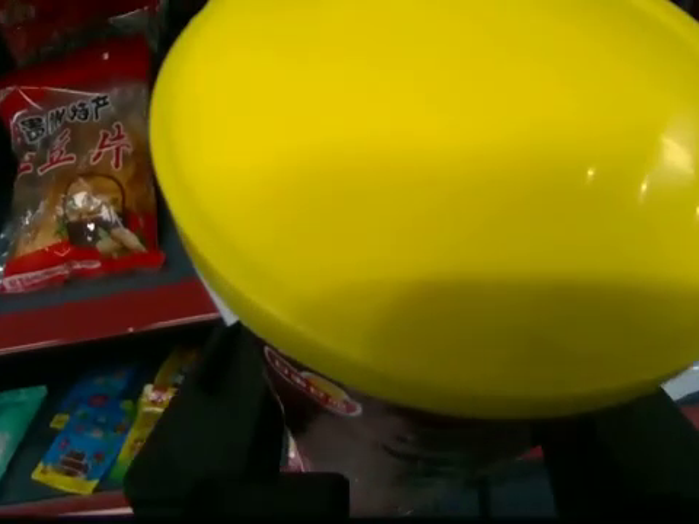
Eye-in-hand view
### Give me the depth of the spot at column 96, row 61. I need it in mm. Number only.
541

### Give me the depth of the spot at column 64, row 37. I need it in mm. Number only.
584

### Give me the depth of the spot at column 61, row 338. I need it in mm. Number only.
475

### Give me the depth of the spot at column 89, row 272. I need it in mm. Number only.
484

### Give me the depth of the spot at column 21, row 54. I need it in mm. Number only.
597

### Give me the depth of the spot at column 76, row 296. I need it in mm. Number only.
482

